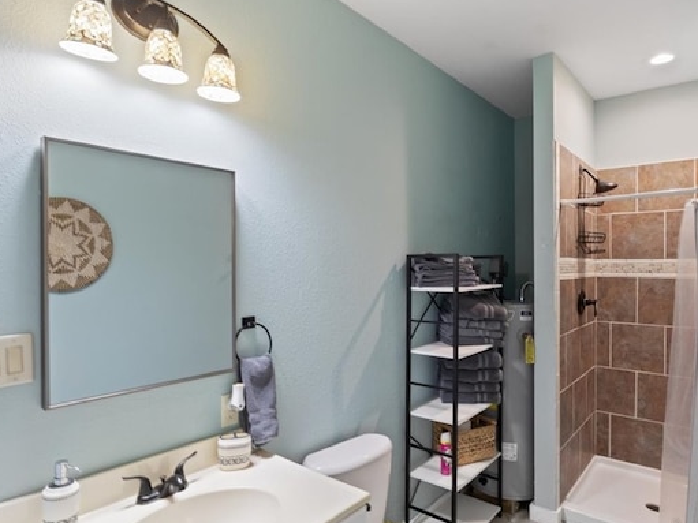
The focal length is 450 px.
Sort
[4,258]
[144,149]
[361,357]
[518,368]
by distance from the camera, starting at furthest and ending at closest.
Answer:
[518,368] > [361,357] > [144,149] > [4,258]

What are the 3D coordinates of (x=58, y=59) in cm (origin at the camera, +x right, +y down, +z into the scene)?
(-74, -51, 122)

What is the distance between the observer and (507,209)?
3412 millimetres

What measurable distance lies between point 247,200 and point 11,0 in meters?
0.77

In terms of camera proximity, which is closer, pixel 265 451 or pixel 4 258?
pixel 4 258

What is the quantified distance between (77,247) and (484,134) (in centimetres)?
263

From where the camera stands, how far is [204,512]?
52.2 inches

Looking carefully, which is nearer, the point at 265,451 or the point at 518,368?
the point at 265,451

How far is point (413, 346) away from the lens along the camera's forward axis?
7.89 feet

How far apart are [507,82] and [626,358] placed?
205 centimetres

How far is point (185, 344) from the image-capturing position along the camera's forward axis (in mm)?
1447

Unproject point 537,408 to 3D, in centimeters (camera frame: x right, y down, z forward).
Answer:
(106, 83, 248)

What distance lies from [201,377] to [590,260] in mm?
2729

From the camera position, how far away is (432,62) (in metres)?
2.58

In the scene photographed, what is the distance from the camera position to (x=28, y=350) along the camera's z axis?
3.78 ft

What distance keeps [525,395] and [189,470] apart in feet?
6.14

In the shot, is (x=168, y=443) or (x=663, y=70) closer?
(x=168, y=443)

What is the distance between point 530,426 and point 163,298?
2134 millimetres

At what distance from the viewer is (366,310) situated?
2114 millimetres

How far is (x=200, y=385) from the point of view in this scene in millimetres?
1493

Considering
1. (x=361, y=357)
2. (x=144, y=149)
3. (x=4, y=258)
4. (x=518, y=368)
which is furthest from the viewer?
(x=518, y=368)

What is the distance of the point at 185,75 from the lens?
137 centimetres

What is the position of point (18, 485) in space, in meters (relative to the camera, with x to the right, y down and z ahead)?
(-0.80, 0.54, 1.14)
